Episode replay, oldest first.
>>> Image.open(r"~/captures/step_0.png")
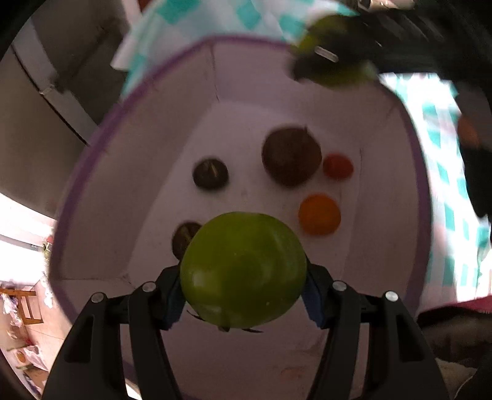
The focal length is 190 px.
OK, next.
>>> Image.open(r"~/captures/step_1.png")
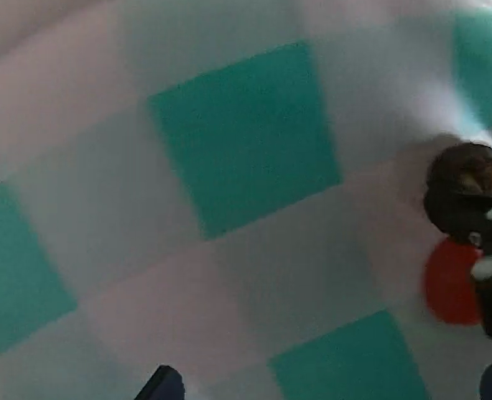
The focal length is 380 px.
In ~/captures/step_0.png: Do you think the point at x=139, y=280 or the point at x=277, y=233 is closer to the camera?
point at x=277, y=233
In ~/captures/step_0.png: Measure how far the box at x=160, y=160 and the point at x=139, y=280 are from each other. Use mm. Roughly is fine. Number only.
143
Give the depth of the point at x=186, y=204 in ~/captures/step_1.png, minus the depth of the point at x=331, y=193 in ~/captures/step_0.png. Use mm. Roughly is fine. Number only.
-86
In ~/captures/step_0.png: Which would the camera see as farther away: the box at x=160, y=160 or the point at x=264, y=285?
box at x=160, y=160
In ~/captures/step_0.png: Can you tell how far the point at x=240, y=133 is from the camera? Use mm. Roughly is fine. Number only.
244
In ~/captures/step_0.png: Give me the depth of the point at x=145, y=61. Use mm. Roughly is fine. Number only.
150
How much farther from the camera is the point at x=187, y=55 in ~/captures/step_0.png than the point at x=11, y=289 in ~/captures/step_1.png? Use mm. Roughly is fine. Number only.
29
